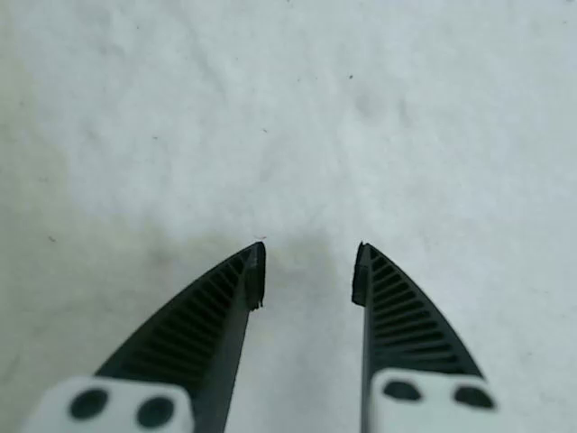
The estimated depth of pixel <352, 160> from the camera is 16.2 cm.
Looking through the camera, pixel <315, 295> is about 15.7 cm away.
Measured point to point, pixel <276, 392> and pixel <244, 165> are 8.6 cm apart.
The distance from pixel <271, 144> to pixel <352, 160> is 3.3 cm.
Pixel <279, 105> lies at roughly 15.6 cm from the camera.
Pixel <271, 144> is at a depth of 15.6 cm.
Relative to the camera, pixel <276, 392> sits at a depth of 15.3 cm.
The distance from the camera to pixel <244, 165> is 15.4 cm.
